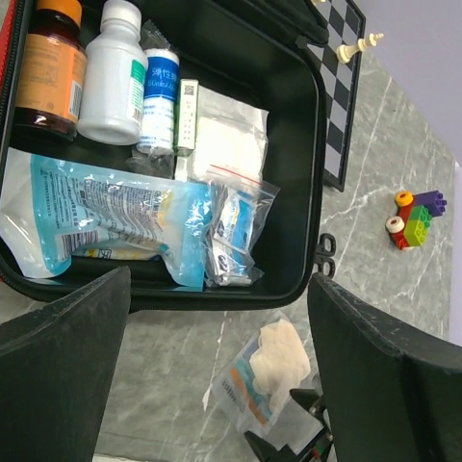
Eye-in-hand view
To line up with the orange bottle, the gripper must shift left.
